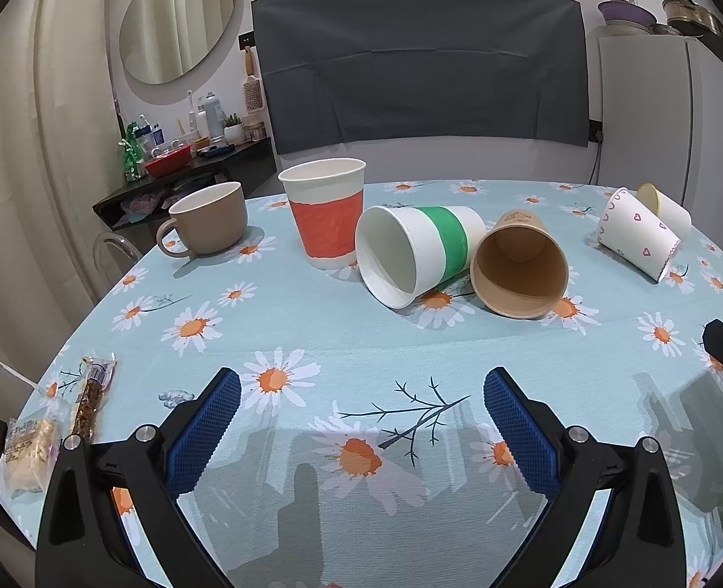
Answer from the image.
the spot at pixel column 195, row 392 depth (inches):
7
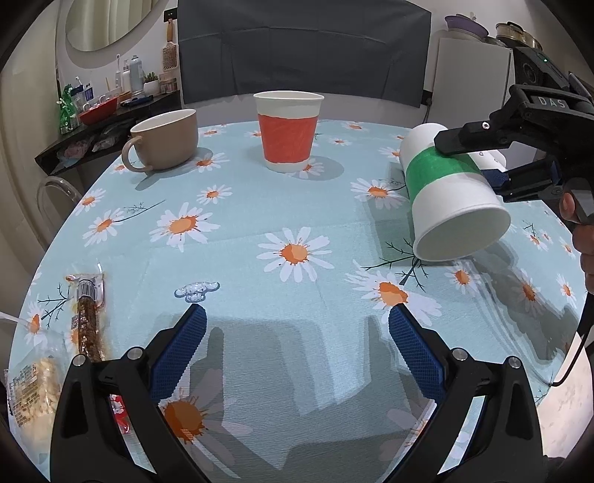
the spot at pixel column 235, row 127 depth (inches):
16
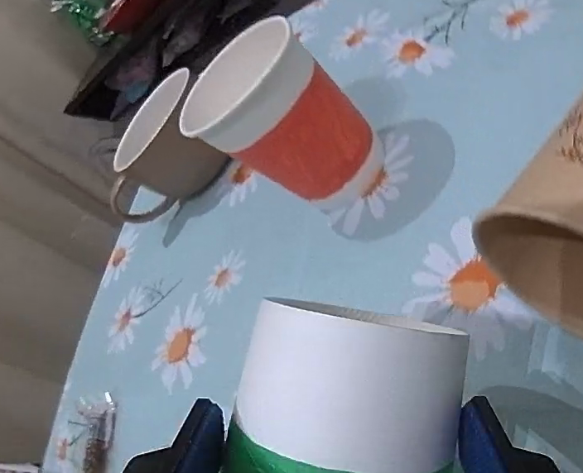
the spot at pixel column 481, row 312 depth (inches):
7
